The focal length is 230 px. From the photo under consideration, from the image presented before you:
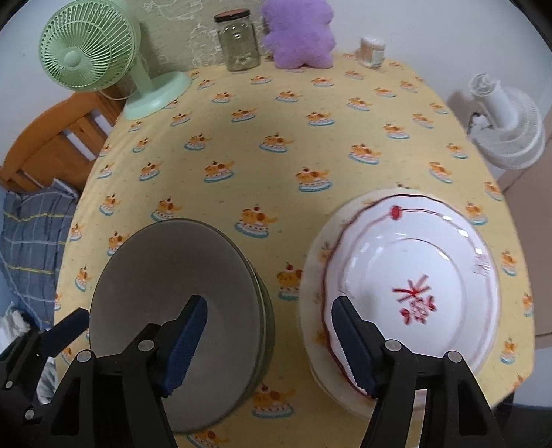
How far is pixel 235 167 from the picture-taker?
0.275 meters

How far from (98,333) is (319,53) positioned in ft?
1.685

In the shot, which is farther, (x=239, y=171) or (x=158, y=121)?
(x=158, y=121)

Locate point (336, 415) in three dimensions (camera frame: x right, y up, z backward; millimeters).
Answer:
(56, -168, -144)

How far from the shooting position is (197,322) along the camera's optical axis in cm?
9.3

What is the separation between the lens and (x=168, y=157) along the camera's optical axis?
0.987 ft

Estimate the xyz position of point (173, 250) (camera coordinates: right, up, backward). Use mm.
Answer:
(-63, -15, -130)

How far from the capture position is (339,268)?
0.159m

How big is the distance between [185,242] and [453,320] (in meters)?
0.229

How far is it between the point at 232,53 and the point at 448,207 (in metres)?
0.454

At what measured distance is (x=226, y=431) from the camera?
14.2cm

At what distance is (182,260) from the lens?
129 millimetres

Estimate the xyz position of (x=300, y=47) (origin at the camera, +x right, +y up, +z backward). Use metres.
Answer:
(0.049, 0.340, -0.337)

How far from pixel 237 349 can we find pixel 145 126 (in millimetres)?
422

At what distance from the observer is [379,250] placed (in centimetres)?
18.1

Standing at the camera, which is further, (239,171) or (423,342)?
(239,171)

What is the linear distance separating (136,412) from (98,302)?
114 mm

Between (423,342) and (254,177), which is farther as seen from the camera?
(254,177)

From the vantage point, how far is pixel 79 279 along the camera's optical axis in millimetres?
226

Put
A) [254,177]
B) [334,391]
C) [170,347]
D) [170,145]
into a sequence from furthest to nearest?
[170,145]
[254,177]
[334,391]
[170,347]

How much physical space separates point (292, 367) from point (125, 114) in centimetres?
55.8

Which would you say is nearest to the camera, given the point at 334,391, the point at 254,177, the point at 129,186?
the point at 334,391

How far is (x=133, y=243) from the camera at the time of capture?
0.432ft
